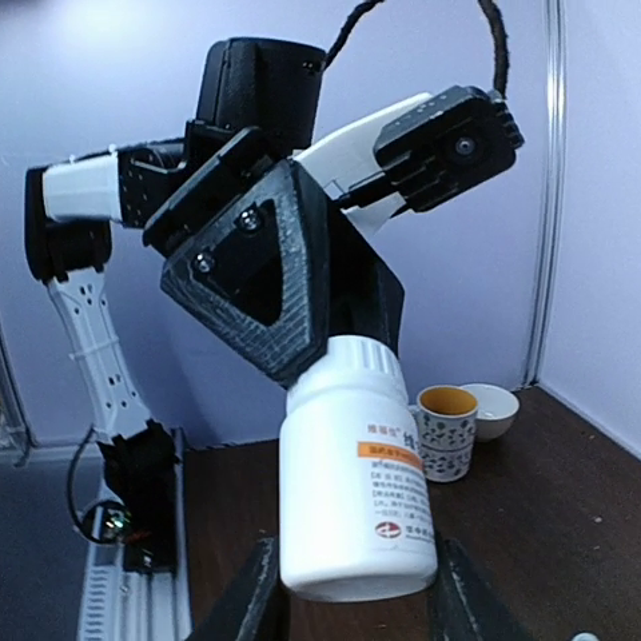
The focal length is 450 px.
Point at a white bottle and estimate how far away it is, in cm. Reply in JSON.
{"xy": [354, 513], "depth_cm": 7.7}
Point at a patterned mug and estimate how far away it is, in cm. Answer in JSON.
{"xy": [453, 441], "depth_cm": 58.7}
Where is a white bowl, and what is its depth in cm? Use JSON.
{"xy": [497, 403], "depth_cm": 72.0}
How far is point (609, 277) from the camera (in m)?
0.720
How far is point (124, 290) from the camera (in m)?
0.634
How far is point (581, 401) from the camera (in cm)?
80.7
